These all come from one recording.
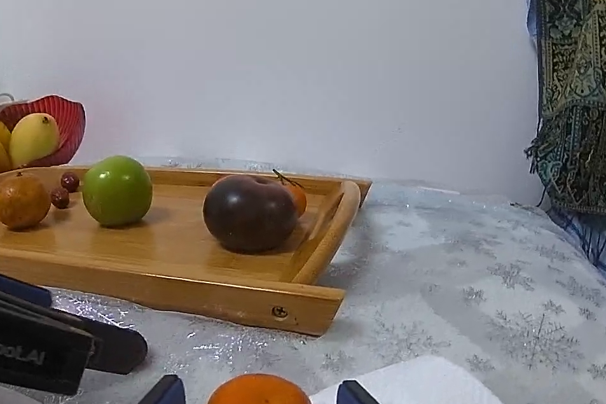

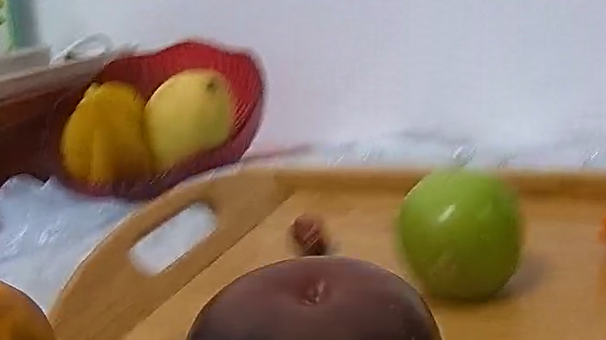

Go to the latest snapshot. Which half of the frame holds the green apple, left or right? Right
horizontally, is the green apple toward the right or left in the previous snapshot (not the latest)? Left
